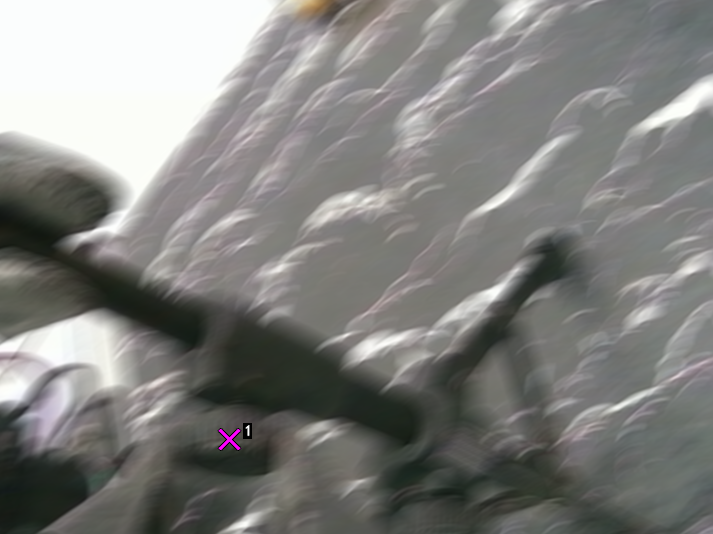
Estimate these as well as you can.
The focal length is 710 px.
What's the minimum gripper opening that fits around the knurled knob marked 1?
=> 19 mm
